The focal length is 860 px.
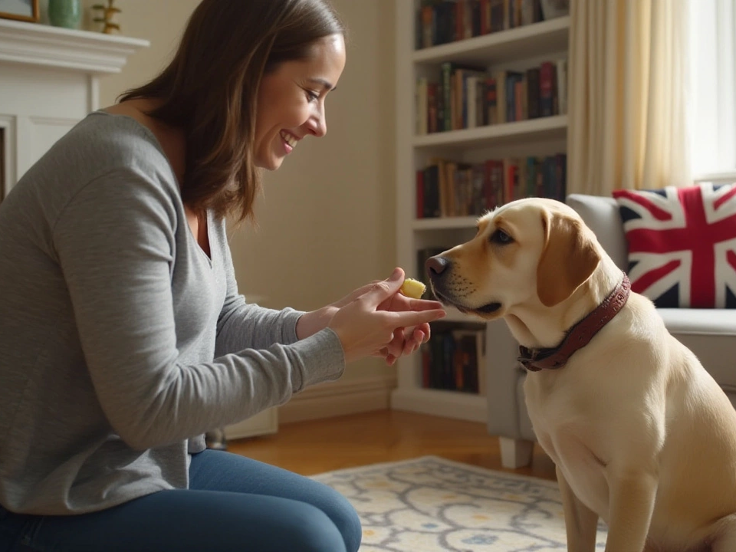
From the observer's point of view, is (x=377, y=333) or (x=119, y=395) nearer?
(x=119, y=395)

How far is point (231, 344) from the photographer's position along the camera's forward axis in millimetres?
1545

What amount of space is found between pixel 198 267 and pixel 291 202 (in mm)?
2933

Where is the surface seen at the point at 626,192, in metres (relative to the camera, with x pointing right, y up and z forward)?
(0.89, 0.29, 2.94)

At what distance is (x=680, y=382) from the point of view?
1439 millimetres

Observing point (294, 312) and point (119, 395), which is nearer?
point (119, 395)

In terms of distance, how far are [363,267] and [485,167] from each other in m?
0.82

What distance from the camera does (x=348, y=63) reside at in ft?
14.2

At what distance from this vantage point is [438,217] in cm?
422

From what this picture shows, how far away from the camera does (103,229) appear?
99 centimetres

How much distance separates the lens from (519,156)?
13.6 ft

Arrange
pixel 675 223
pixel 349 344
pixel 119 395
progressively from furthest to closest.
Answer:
1. pixel 675 223
2. pixel 349 344
3. pixel 119 395

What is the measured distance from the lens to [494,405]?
9.45 ft

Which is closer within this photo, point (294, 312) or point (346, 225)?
point (294, 312)

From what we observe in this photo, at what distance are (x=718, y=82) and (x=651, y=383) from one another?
8.33 ft

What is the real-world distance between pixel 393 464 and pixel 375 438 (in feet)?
1.78

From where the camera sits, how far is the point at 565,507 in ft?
5.17

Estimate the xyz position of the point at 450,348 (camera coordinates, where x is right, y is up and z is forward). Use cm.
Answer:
(39, -35, 413)

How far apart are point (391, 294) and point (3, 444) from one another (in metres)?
0.58

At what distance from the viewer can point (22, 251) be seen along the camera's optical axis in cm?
105

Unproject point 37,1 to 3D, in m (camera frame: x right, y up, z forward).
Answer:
(-1.14, 0.94, 3.04)

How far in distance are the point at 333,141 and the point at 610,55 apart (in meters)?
1.46

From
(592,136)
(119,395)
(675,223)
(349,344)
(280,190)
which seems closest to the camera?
(119,395)
